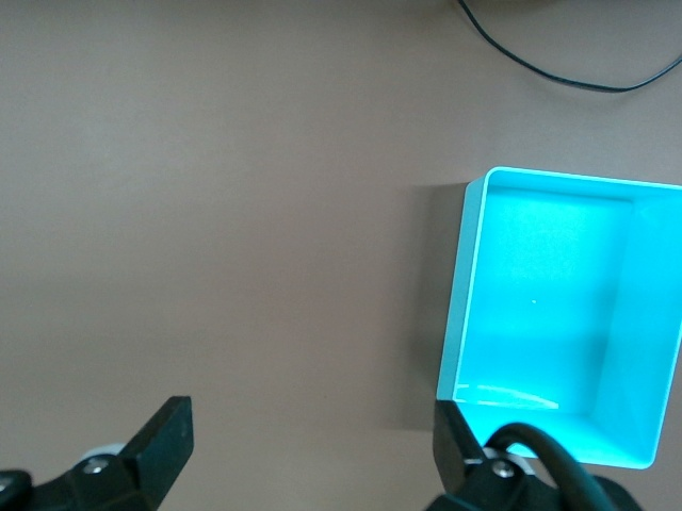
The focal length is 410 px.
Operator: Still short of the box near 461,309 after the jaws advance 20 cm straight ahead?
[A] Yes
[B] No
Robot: [A]
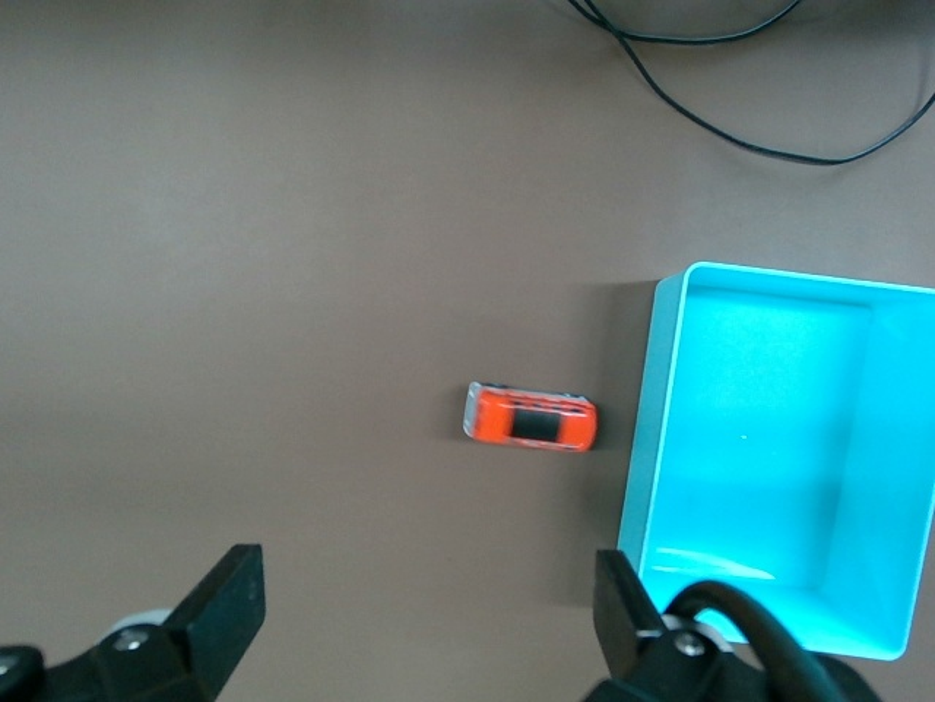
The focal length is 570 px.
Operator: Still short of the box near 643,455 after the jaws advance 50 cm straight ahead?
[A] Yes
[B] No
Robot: [B]
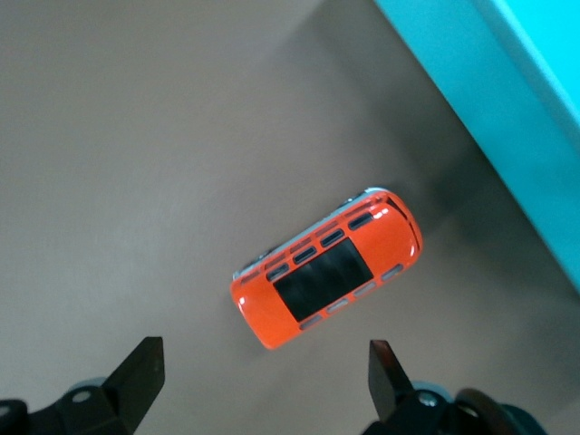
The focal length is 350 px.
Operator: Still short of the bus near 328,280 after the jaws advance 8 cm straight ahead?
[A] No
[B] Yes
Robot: [A]
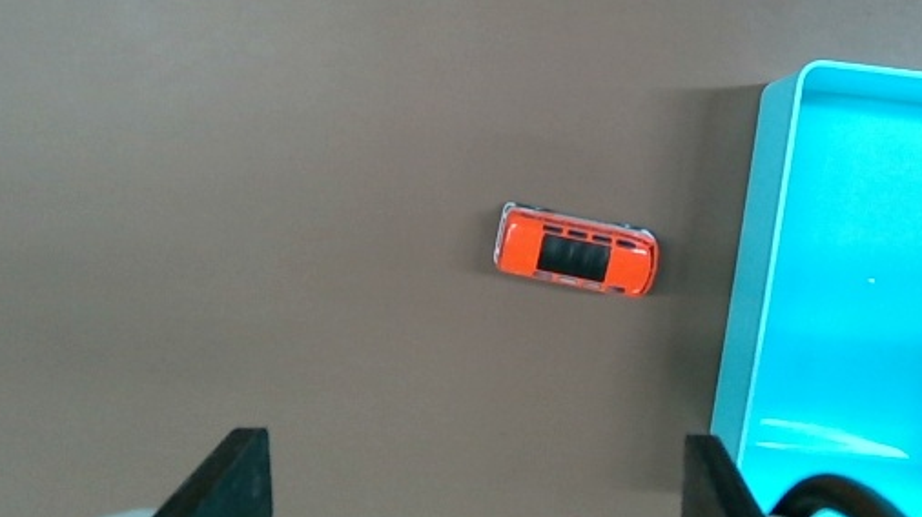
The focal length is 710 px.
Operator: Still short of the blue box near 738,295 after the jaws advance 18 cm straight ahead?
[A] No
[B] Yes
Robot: [B]
